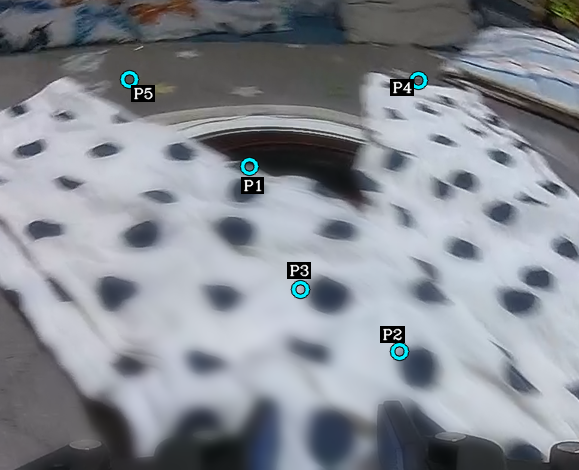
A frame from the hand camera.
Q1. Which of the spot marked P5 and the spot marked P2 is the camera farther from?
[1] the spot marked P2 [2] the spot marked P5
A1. [2]

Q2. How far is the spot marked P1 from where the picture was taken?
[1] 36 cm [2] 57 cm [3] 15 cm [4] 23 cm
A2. [1]

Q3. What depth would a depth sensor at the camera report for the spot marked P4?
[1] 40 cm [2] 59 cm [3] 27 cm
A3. [2]

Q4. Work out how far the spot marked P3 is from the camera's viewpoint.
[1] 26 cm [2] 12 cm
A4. [1]

